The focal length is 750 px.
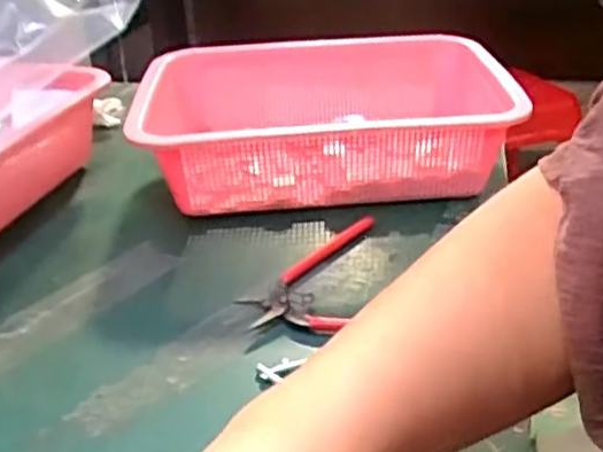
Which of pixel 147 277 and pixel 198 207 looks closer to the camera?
pixel 147 277

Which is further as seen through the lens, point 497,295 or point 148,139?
point 148,139

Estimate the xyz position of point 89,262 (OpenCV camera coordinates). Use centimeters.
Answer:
(-15.1, 2.6, 53.9)

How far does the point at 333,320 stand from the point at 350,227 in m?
0.113

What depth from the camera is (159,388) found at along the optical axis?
16.58 inches

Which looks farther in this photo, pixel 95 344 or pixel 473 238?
pixel 95 344

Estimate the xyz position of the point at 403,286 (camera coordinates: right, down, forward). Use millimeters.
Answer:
(41, 24, 298)

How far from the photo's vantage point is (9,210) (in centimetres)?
53.6

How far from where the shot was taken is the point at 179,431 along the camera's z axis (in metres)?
0.393

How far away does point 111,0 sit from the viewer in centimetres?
63.2

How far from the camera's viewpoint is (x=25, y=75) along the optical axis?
2.208 feet

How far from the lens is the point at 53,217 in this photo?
610 millimetres

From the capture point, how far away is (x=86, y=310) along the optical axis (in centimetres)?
48.8

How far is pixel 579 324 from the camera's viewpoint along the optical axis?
0.921ft

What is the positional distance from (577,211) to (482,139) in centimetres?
27.6

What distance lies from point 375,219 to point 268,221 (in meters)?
0.082

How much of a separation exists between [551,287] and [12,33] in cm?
45.3

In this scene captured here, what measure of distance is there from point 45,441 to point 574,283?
0.908 ft

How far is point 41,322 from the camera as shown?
47.8cm

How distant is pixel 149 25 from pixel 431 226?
176.7 centimetres

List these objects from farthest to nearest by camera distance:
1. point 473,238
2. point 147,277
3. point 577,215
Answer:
point 147,277
point 473,238
point 577,215

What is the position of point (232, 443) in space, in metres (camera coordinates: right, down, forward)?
(-0.023, 0.073, 0.251)

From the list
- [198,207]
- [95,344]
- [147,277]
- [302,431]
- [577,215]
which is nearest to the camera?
[302,431]
